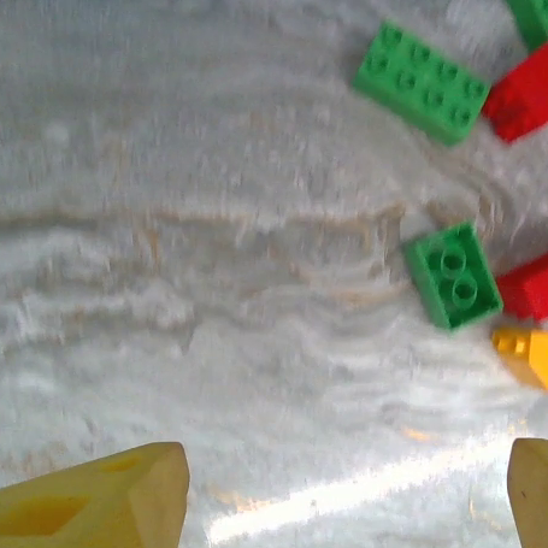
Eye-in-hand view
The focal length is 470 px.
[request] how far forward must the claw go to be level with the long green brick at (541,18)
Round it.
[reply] 21 cm
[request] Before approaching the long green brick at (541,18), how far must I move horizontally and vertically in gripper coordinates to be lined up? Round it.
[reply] right: 10 cm, then up: 9 cm
